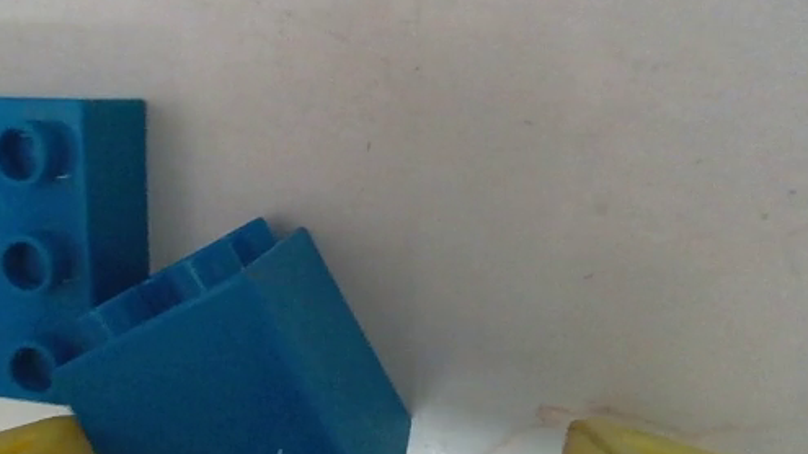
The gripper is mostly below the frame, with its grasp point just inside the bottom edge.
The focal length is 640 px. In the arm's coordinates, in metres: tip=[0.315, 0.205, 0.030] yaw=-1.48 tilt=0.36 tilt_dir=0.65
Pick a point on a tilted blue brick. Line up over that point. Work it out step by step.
Tilted blue brick: at (237, 433)
Going straight down, the gripper lands at: (332, 449)
Error right in the picture ~ -0.009 m
Error up in the picture ~ 0.009 m
Picture right, in the arm's axes = (cos(yaw), sin(yaw)) = (cos(-1.48), sin(-1.48)) = (0.091, -0.996)
Picture up, in the arm's axes = (-sin(yaw), cos(yaw)) = (0.996, 0.091)
Move = error right * picture right + error up * picture up = -0.009 * (0.091, -0.996) + 0.009 * (0.996, 0.091) = (0.008, 0.010) m
Target = tip + move = (0.315, 0.205) + (0.008, 0.010) = (0.323, 0.215) m
Distance to move = sqrt(0.008**2 + 0.010**2) = 0.013 m
Lined up before the move (within 0.02 m)? 0.013 < 0.02, so yes
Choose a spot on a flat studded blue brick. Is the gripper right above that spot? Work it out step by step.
Flat studded blue brick: at (17, 237)
Going straight down, the gripper lands at: (332, 449)
Error right in the picture ~ -0.045 m
Error up in the picture ~ 0.030 m
Picture right, in the arm's axes = (cos(yaw), sin(yaw)) = (cos(-1.48), sin(-1.48)) = (0.091, -0.996)
Picture up, in the arm's axes = (-sin(yaw), cos(yaw)) = (0.996, 0.091)
Move = error right * picture right + error up * picture up = -0.045 * (0.091, -0.996) + 0.030 * (0.996, 0.091) = (0.026, 0.048) m
Target = tip + move = (0.315, 0.205) + (0.026, 0.048) = (0.341, 0.253) m
Distance to move = sqrt(0.026**2 + 0.048**2) = 0.055 m
Lined up (within 0.02 m)? 0.055 >= 0.02, so no
